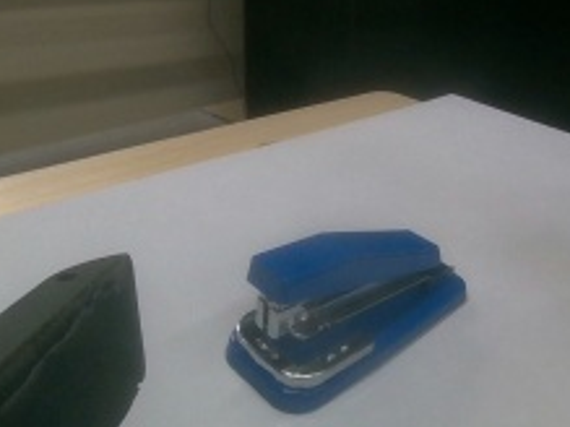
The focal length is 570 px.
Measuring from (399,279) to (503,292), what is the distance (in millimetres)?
80

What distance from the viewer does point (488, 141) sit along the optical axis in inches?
20.88

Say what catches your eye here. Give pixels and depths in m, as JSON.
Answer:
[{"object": "stapler", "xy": [344, 311], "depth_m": 0.260}]

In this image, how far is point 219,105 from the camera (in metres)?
1.94

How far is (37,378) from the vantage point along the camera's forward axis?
0.07m

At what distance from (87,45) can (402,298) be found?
1470 millimetres

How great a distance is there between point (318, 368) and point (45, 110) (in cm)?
148.0

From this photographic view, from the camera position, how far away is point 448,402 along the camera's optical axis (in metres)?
0.24

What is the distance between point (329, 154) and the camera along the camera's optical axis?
486 millimetres

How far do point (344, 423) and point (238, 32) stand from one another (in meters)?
1.79

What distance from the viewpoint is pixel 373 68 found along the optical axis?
111.9 cm

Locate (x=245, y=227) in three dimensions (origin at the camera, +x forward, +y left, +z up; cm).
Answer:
(37.5, 2.4, -1.0)

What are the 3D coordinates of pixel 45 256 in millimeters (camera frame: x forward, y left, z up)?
(339, 136, -25)

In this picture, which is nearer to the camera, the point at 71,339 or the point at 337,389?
the point at 71,339

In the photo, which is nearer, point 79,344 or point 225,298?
point 79,344

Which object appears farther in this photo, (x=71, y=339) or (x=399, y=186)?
(x=399, y=186)

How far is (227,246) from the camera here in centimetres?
35.4

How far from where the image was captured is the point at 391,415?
238mm
